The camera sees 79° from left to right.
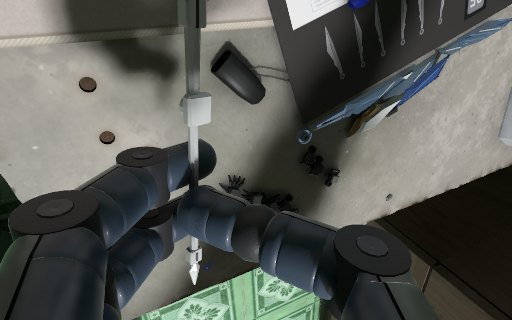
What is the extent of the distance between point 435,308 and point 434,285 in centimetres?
4.3

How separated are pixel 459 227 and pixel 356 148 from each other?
1.360 feet

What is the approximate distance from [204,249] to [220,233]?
0.162 m

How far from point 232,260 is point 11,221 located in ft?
0.709

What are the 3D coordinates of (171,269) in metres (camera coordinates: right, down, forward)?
(-0.066, 0.085, 0.240)

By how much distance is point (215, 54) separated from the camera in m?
0.181

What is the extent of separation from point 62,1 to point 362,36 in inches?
6.99

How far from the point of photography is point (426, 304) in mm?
66

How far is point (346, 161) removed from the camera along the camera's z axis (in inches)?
10.70

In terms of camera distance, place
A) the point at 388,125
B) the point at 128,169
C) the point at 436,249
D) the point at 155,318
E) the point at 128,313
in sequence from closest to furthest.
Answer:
the point at 128,169
the point at 128,313
the point at 388,125
the point at 436,249
the point at 155,318

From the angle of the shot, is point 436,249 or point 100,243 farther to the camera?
point 436,249

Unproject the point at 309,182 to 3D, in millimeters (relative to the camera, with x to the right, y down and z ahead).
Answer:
(46, 19, 264)

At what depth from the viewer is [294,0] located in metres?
0.181

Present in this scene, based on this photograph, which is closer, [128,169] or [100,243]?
[100,243]

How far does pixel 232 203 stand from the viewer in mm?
98

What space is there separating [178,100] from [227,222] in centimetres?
11.1

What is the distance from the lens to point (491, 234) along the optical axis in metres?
0.533

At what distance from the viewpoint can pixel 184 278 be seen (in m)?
0.251

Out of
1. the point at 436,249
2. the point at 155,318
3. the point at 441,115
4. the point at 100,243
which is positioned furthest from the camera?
the point at 155,318

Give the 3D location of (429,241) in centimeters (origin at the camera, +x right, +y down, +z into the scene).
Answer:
(29.5, 13.9, 52.5)

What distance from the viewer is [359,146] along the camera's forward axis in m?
0.270

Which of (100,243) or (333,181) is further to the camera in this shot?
(333,181)

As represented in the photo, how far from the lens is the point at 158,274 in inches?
9.33
